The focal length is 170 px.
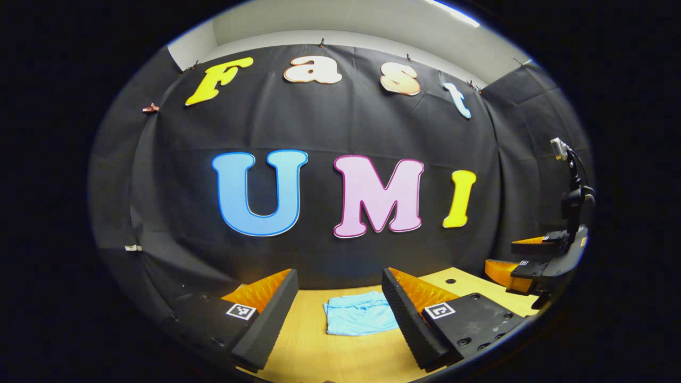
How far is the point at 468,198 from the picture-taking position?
0.690 m

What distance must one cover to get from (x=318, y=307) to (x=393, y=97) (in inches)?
38.62

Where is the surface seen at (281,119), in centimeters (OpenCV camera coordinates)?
(-21.1, -28.7, 50.0)

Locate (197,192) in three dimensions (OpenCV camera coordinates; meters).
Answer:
(-0.518, -0.009, 0.439)

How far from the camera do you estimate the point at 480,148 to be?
68.6 centimetres

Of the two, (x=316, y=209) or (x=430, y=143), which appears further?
(x=430, y=143)

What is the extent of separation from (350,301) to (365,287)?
0.136m

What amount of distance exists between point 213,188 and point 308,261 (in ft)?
1.469

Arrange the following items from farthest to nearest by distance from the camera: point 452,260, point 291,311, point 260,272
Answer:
point 452,260 → point 260,272 → point 291,311

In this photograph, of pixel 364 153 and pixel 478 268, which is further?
pixel 478 268

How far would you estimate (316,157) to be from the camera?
0.534 meters

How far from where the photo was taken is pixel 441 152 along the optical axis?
63.8 cm

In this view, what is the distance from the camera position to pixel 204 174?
0.444m

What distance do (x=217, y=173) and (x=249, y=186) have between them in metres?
0.138

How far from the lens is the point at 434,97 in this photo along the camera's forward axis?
2.049 feet

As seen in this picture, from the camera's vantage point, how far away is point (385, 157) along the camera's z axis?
0.587m

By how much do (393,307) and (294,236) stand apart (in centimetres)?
48.9

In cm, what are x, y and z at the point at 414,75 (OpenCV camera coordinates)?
(35.0, -67.7, 60.0)

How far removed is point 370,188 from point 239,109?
57.6 cm

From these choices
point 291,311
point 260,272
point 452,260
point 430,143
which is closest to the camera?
point 291,311

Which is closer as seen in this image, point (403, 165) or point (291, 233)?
point (291, 233)

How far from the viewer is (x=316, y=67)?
20.38 inches

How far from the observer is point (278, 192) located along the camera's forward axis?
50.9cm
